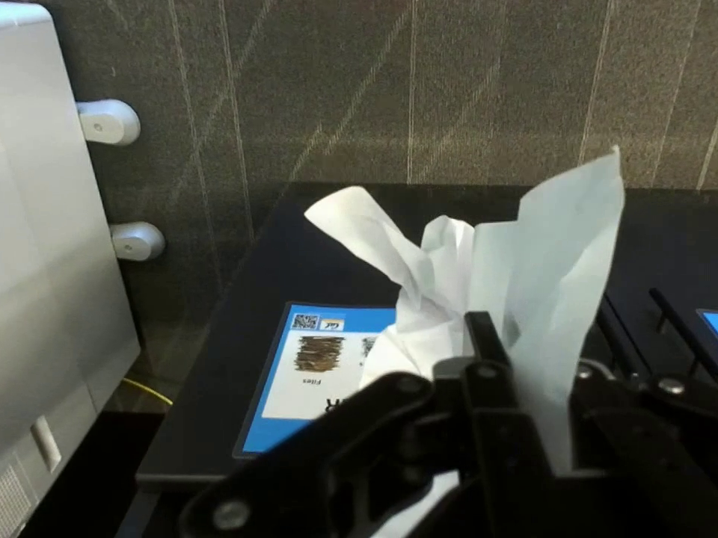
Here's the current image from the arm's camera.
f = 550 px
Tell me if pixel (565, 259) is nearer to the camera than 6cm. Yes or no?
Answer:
No.
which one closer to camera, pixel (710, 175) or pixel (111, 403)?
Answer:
Pixel (710, 175).
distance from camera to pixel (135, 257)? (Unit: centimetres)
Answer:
~108.3cm.
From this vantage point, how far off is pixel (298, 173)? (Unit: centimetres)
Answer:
~101.6cm.
